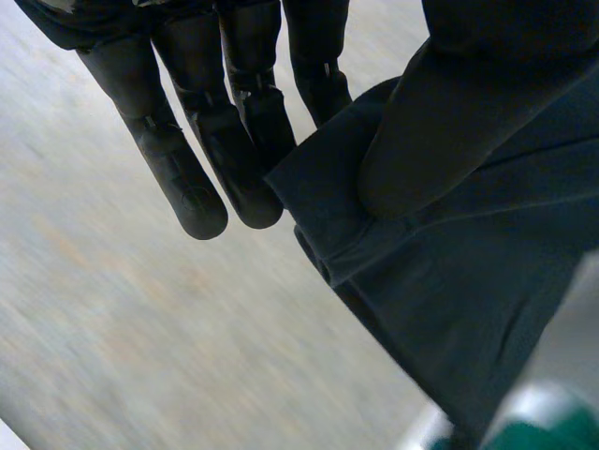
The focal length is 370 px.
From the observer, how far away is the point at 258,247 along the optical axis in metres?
0.587

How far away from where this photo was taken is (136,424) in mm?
533

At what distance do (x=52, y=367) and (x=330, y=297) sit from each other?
42.9cm

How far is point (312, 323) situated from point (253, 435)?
18.3 cm

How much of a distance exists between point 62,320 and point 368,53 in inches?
26.40

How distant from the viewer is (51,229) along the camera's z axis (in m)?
0.577

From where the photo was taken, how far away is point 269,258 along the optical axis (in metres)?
0.585

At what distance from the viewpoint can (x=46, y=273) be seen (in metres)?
0.564

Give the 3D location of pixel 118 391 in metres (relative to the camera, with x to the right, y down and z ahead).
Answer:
(-0.270, 0.242, 0.540)

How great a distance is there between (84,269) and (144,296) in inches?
4.09

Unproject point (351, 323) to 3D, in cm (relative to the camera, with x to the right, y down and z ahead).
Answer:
(7.9, 14.9, 57.3)

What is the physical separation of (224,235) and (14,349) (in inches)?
13.81

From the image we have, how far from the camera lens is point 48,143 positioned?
601mm

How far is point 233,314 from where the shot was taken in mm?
567

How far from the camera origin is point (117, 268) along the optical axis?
1.873 feet

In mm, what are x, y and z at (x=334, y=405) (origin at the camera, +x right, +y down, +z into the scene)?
(51, 267, 550)

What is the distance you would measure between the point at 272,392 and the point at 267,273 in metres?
0.178

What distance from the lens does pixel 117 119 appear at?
2.010ft
